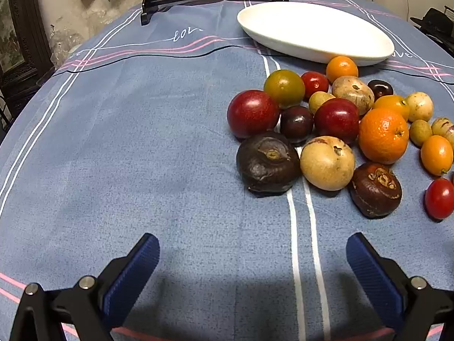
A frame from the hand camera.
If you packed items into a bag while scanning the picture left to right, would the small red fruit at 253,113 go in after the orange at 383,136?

no

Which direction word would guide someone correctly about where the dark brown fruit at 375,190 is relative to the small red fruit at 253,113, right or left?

right

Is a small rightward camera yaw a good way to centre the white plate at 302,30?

yes

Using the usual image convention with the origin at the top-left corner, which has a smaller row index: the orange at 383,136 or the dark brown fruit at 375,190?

the orange

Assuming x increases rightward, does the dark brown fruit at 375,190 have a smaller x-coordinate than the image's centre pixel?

no

